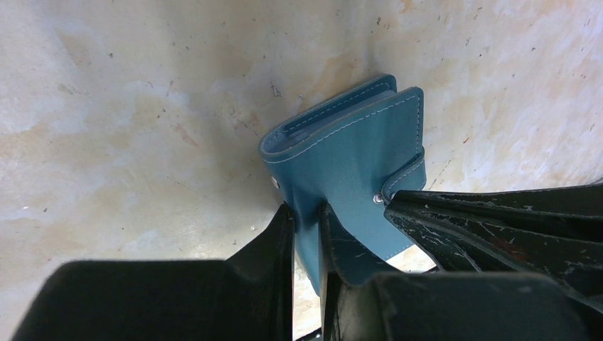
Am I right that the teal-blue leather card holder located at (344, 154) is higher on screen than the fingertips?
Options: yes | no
yes
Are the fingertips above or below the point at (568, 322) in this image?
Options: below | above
above
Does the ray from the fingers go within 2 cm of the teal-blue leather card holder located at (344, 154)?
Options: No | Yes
No
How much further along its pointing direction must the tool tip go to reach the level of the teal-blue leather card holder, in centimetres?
1.0 cm
